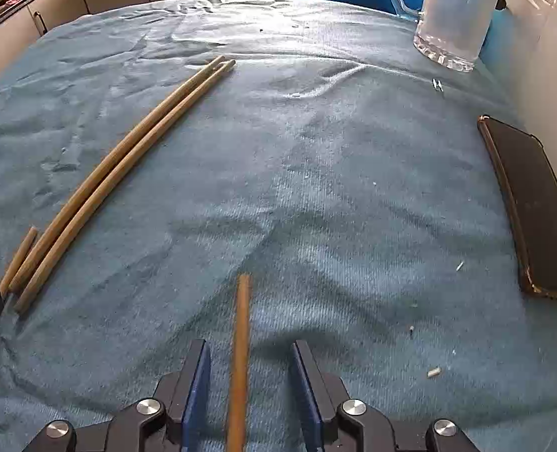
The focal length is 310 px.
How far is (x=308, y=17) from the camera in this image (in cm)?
30.9

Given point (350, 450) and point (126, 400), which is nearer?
point (350, 450)

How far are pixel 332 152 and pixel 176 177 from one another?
0.094m

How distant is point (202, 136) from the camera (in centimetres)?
18.8

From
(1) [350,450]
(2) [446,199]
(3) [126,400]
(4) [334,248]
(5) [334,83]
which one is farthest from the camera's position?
(5) [334,83]

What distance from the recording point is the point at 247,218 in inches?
6.15

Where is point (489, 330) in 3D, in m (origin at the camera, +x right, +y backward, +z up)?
(0.115, -0.130, -0.050)

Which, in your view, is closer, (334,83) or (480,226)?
(480,226)

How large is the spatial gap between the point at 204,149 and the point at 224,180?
2.9 centimetres

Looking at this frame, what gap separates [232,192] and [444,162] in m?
0.145

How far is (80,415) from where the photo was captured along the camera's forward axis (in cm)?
9.8

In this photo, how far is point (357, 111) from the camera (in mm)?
208

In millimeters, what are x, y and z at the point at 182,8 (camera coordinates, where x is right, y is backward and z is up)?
(-120, -333, 309)

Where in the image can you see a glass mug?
(454,9)

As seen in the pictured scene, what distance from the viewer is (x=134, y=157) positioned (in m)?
0.173

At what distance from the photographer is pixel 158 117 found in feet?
0.631

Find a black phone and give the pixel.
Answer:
(534, 209)

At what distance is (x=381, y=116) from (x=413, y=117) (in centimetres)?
2.9

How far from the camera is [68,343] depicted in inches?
4.56
